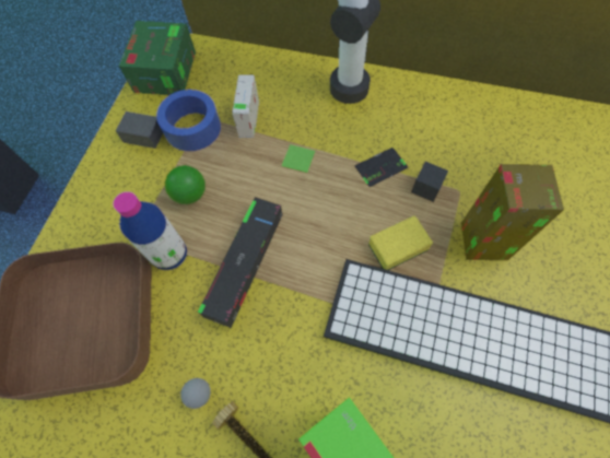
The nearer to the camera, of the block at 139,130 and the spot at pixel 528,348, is the spot at pixel 528,348.
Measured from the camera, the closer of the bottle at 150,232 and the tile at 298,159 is the bottle.
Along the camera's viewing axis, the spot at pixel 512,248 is 64.4 cm out.
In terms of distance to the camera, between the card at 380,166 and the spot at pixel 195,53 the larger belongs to the spot at pixel 195,53.
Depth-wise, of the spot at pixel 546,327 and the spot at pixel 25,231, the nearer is the spot at pixel 546,327.
